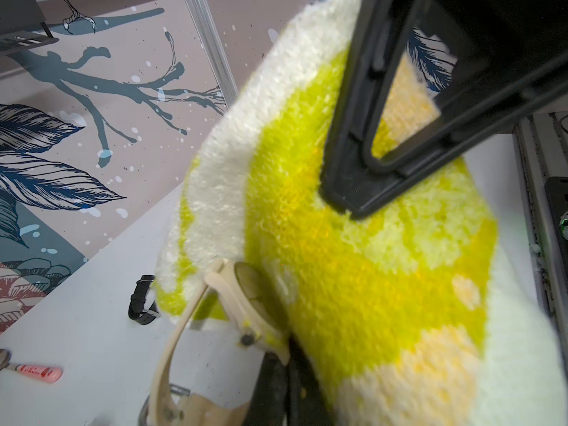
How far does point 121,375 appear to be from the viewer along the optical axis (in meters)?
0.304

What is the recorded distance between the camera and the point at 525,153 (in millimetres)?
398

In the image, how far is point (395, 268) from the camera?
2.31 inches

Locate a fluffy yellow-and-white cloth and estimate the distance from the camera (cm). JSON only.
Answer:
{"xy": [368, 276], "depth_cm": 5.7}

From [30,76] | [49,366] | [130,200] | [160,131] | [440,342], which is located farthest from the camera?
[160,131]

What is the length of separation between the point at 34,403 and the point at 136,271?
19.1cm

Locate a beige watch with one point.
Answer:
(236, 298)

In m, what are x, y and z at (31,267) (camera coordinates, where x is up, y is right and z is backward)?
(-0.099, -0.494, -0.468)

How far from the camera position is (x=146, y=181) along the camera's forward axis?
2.058ft

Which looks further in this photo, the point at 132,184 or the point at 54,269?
the point at 132,184

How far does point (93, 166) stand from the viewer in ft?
1.746

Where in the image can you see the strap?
(169, 354)

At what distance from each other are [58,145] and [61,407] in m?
0.436

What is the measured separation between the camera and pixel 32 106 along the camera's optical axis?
443mm

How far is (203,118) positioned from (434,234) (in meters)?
0.788

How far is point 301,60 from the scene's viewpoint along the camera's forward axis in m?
0.064

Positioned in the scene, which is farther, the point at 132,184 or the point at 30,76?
the point at 132,184

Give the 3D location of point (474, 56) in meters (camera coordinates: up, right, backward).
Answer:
(0.044, 0.058, -0.072)

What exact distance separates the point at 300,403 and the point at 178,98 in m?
0.758

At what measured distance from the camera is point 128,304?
15.34 inches
